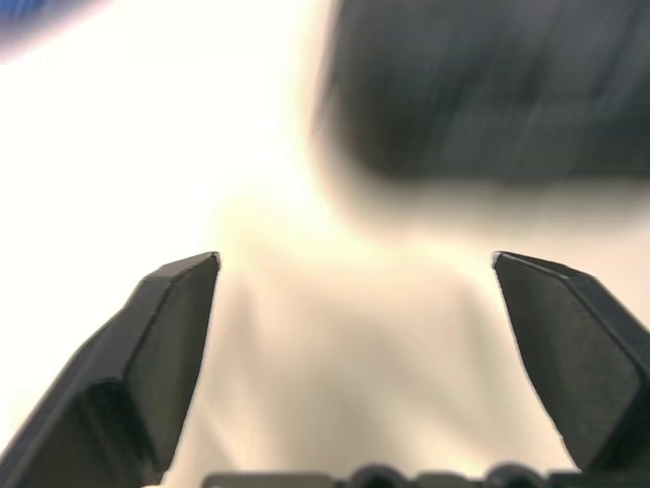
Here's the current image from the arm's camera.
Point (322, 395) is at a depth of 11.0 cm.
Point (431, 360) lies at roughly 11.1 cm from the camera.
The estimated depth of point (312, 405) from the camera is 10.9 cm.
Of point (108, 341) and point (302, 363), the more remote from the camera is point (302, 363).
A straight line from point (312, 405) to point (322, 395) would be 0.4 cm long.
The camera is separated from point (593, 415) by 6.7 cm.
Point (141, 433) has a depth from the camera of 6.3 cm.
